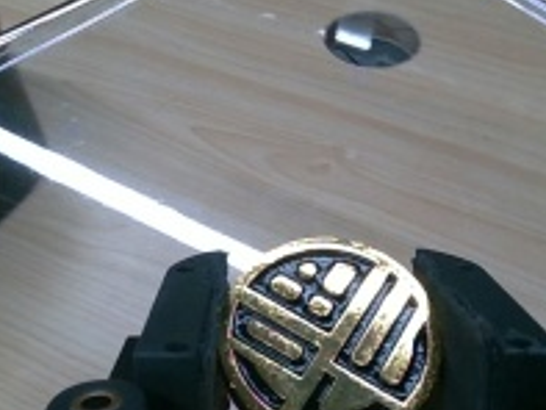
What is the distance between the surface at (464, 353) and the round gold-and-black knob near (325, 339), measured point to point? Report lengths in inches. -> About 0.8 in
What's the depth of the round gold-and-black knob near (325, 339) in this frame? Report lengths in inches. -> About 3.3 in
Say whether the surface at (464, 353) is located less than 6 in from the camera that shot this. Answer yes or no. -> Yes
Work out which of the surface at (289, 297) and the surface at (40, 333) is closer to the camera. -> The surface at (289, 297)
